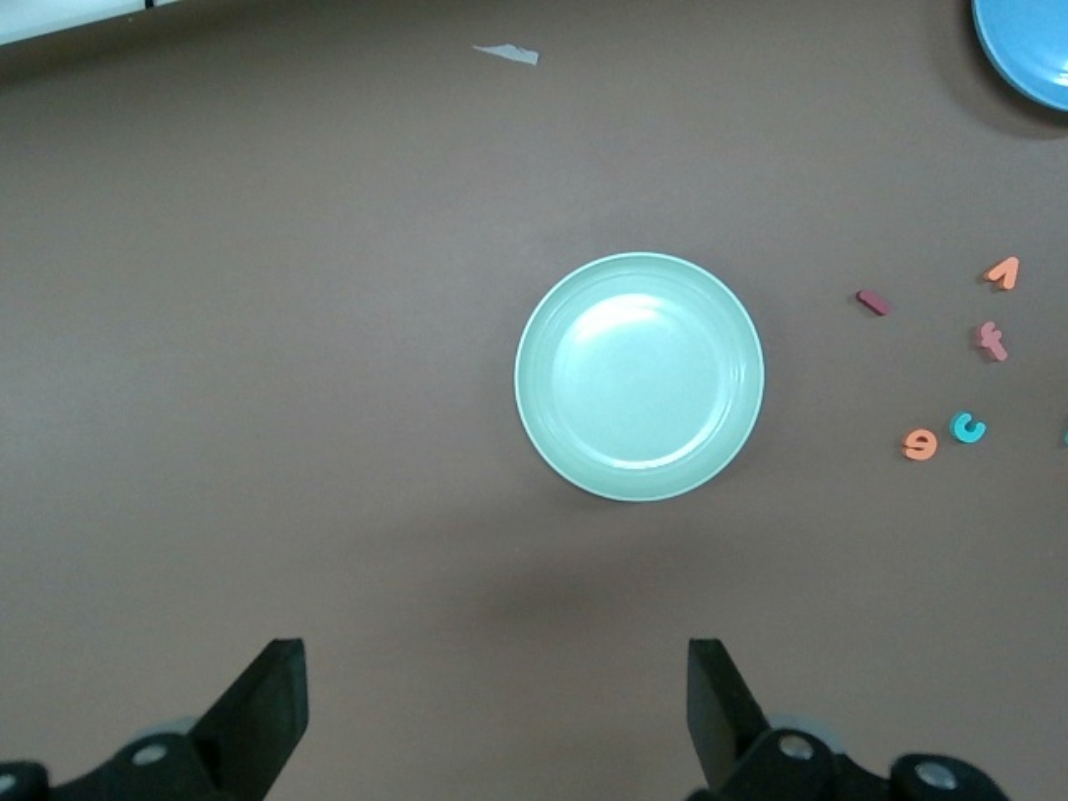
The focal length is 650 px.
- the green plate est. width: 196 millimetres
